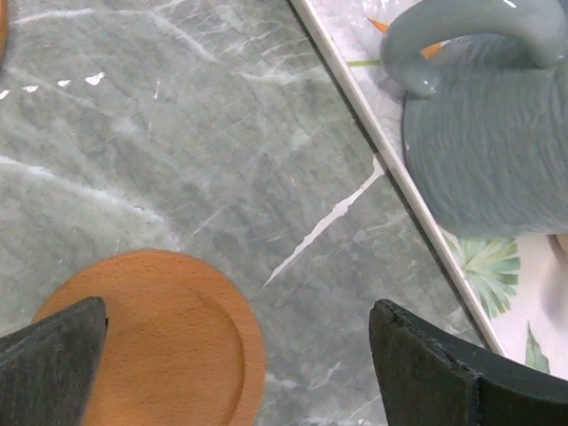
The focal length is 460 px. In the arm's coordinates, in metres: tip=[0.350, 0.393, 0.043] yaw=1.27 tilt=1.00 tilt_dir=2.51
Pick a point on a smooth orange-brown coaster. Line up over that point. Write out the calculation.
Smooth orange-brown coaster: pixel (178, 385)
Where the gripper would land: (215, 304)
Offset right in the image ≈ -0.012 m
Offset up in the image ≈ -0.028 m
Image right, in the arm's axes = (cos(yaw), sin(yaw)) = (cos(1.27), sin(1.27)) = (0.296, 0.955)
Image up, in the arm's axes = (-sin(yaw), cos(yaw)) = (-0.955, 0.296)
Move = offset right × image right + offset up × image up = -0.012 × (0.296, 0.955) + (-0.028) × (-0.955, 0.296) = (0.023, -0.020) m
Goal = tip + move = (0.350, 0.393) + (0.023, -0.020) = (0.373, 0.373) m
Distance to move = √(0.023² + (-0.020)²) = 0.030 m
Lined up before the move (within 0.02 m)? 0.030 ≥ 0.02, so no
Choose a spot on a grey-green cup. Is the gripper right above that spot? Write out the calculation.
Grey-green cup: pixel (548, 110)
Where the gripper would land: (215, 304)
Offset right in the image ≈ 0.100 m
Offset up in the image ≈ 0.068 m
Image right, in the arm's axes = (cos(yaw), sin(yaw)) = (cos(1.27), sin(1.27)) = (0.296, 0.955)
Image up, in the arm's axes = (-sin(yaw), cos(yaw)) = (-0.955, 0.296)
Move = offset right × image right + offset up × image up = 0.100 × (0.296, 0.955) + 0.068 × (-0.955, 0.296) = (-0.035, 0.116) m
Goal = tip + move = (0.350, 0.393) + (-0.035, 0.116) = (0.315, 0.509) m
Distance to move = √((-0.035)² + 0.116²) = 0.121 m
Lined up (within 0.02 m)? 0.121 ≥ 0.02, so no
